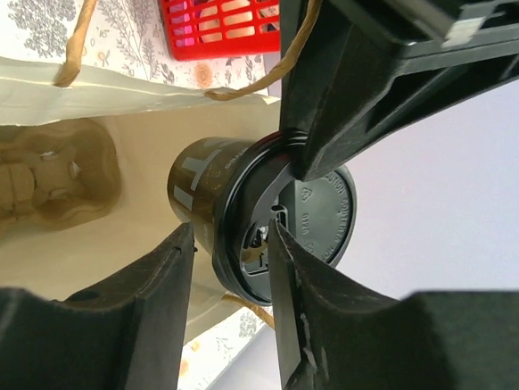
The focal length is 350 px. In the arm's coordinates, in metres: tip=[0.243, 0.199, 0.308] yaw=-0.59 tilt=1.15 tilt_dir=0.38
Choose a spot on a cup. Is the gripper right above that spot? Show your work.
Cup: pixel (202, 177)
Going straight down, the gripper lands at: (223, 228)
Error right in the image ≈ 0.012 m (as if seen from straight overhead; perspective puts the point's pixel left of the landing spot)
Error up in the image ≈ 0.022 m
Image right, in the arm's axes = (cos(yaw), sin(yaw)) = (cos(-0.59), sin(-0.59)) = (0.831, -0.556)
Image up, in the arm's axes = (-sin(yaw), cos(yaw)) = (0.556, 0.831)
Move = error right × image right + error up × image up = 0.012 × (0.831, -0.556) + 0.022 × (0.556, 0.831) = (0.022, 0.012) m
Goal = tip + move = (0.243, 0.199) + (0.022, 0.012) = (0.265, 0.211) m
Distance to move = √(0.022² + 0.012²) = 0.025 m
Lined up (within 0.02 m)? 0.025 ≥ 0.02, so no
